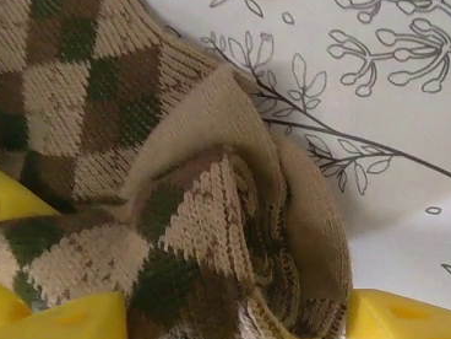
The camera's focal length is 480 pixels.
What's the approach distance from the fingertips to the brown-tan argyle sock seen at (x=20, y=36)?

About 0.068 meters along the axis.

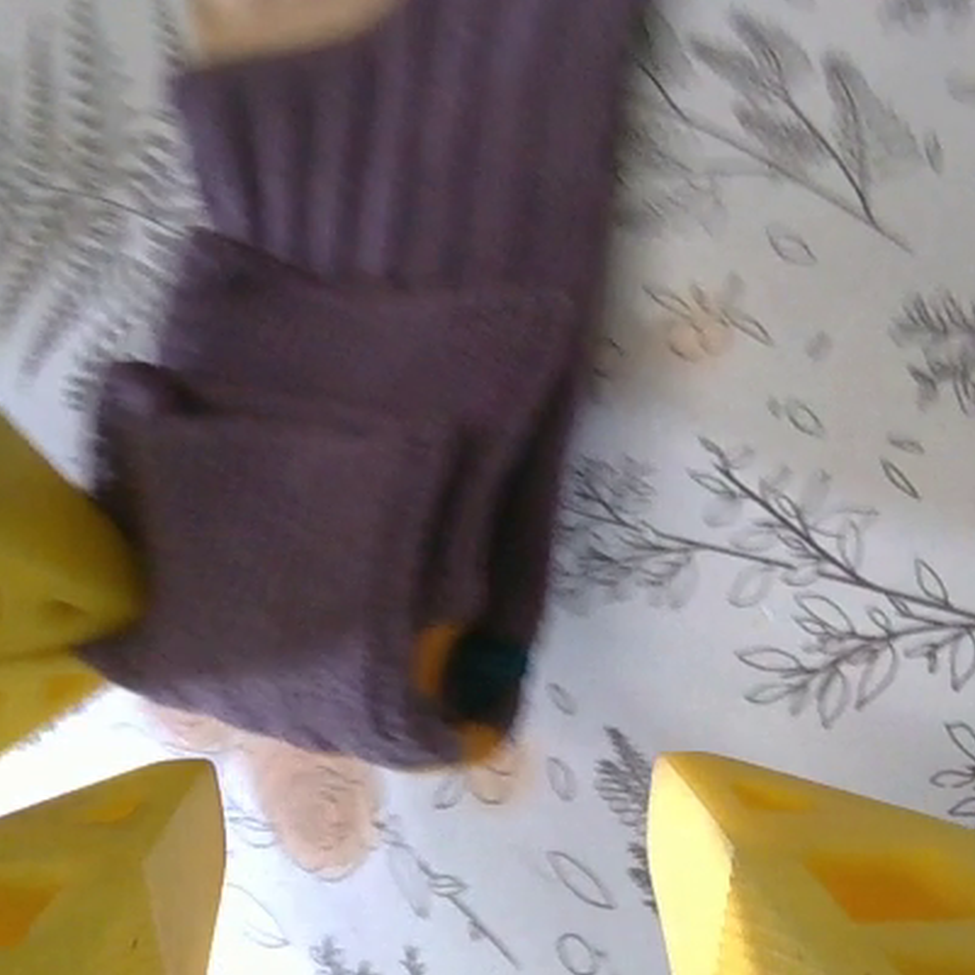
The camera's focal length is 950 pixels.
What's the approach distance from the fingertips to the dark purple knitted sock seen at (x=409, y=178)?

About 0.092 meters along the axis.

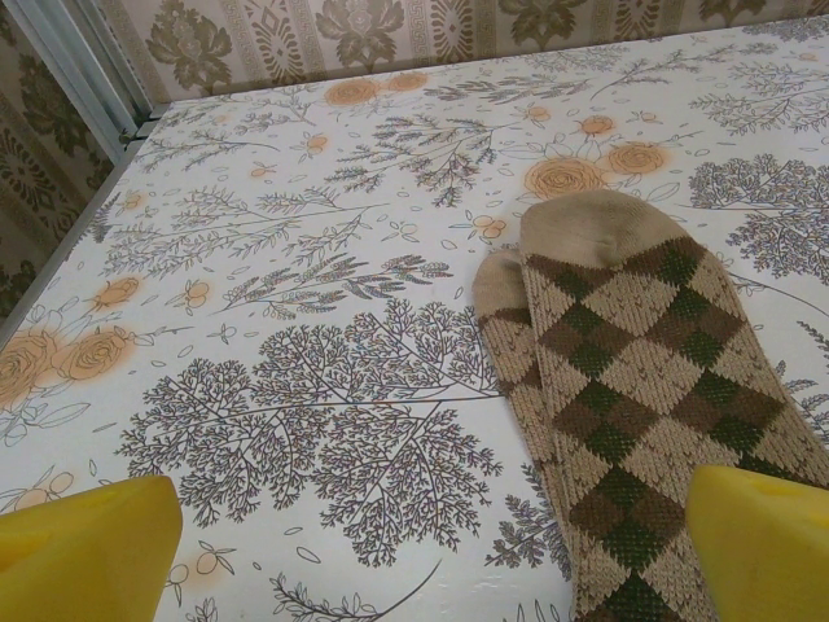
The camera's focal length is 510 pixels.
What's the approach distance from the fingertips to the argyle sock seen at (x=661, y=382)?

About 0.072 meters along the axis.

